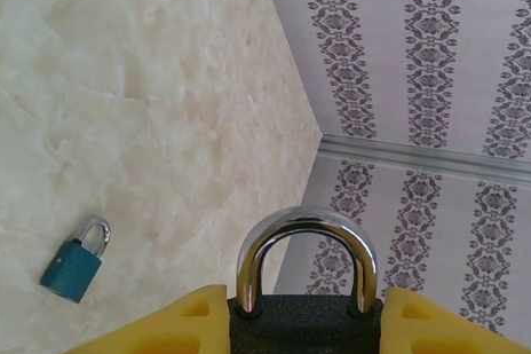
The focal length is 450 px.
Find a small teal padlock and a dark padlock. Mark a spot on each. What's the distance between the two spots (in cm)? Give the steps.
Small teal padlock: at (74, 265), depth ≈ 32.5 cm
Dark padlock: at (303, 348), depth ≈ 8.6 cm
Offset across the image ≈ 17.1 cm
Depth offset = 32.5 - 8.6 = 23.9 cm
Total distance = sqrt(offset across the image^2 + depth offset^2) = sqrt(17.1^2 + 23.9^2) = 29.4 cm
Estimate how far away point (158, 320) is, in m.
0.077
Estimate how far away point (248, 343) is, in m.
0.085
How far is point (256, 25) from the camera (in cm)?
56.6
